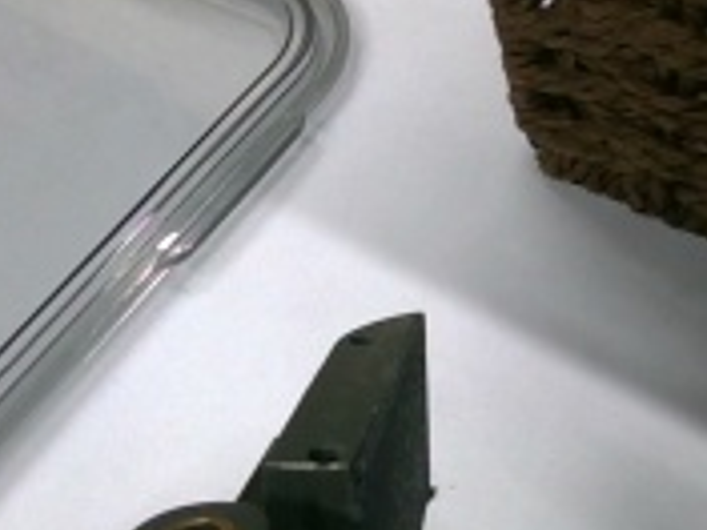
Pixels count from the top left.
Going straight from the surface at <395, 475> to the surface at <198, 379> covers 8.6 cm.
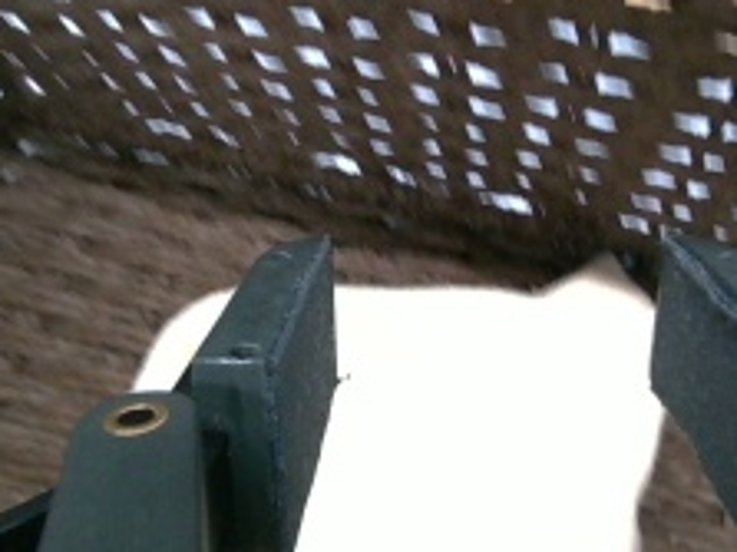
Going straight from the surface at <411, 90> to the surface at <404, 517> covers 9.4 cm.
